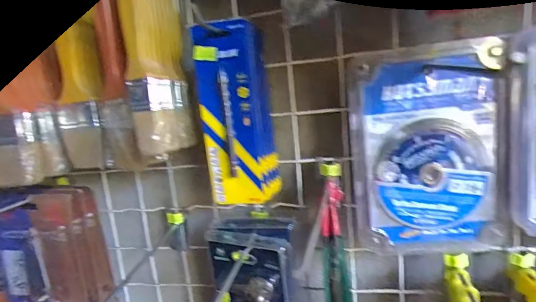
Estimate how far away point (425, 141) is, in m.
0.320
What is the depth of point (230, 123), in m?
0.311
